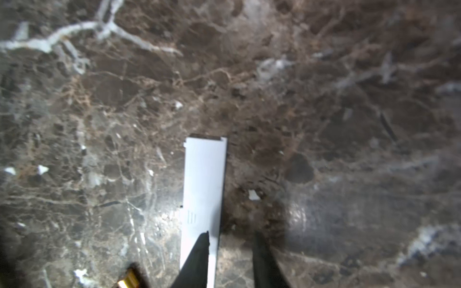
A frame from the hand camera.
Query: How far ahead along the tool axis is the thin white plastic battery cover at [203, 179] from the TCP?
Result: 1.8 cm
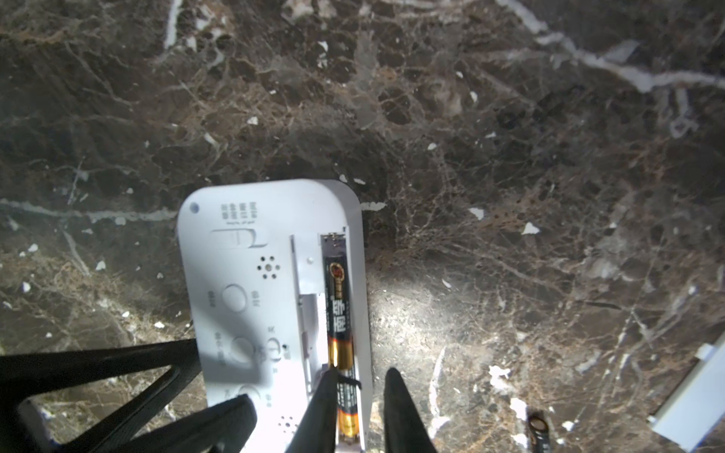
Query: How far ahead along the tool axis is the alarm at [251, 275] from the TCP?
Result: 2.6 cm
